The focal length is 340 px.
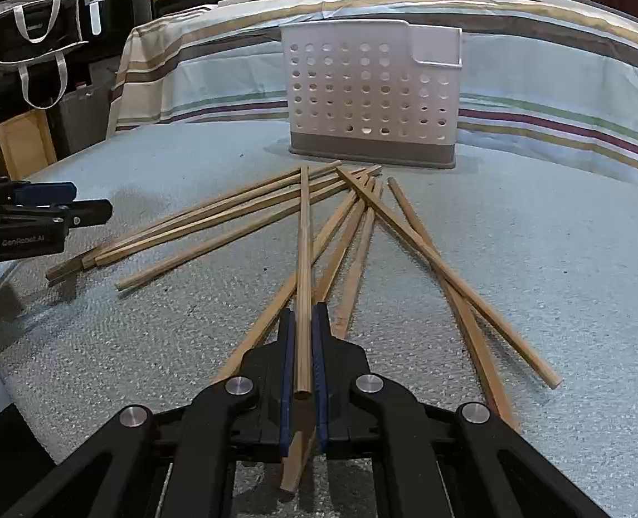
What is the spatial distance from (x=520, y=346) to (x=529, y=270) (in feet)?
0.232

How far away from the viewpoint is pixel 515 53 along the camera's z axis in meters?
0.355

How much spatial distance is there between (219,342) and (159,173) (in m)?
0.259

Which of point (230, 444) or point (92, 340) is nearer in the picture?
point (230, 444)

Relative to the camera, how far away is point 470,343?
13.8 cm

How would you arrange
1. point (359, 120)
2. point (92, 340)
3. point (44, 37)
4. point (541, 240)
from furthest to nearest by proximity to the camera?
point (44, 37), point (359, 120), point (541, 240), point (92, 340)

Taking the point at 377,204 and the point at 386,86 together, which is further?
the point at 386,86

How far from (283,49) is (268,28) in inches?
10.67

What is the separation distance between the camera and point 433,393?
123 mm

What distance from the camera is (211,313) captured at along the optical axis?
0.543 feet

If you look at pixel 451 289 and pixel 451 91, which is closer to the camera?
pixel 451 289

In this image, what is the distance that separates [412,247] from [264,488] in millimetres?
156

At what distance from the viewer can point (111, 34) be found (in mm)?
739

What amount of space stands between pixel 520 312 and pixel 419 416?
11.9cm

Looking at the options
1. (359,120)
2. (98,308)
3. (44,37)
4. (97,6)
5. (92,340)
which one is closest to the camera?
(92,340)

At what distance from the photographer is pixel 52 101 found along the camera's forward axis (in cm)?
64.6

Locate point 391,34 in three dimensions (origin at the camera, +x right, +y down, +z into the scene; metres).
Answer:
(0.069, -0.200, 0.255)

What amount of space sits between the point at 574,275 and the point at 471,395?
0.118 meters

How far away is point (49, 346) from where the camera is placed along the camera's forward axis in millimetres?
141

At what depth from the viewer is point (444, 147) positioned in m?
0.310

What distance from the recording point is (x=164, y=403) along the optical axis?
122 millimetres

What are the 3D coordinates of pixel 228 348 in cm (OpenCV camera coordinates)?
(-4.1, 4.1, 14.8)

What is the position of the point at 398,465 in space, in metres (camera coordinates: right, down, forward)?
(0.015, 0.038, 0.054)
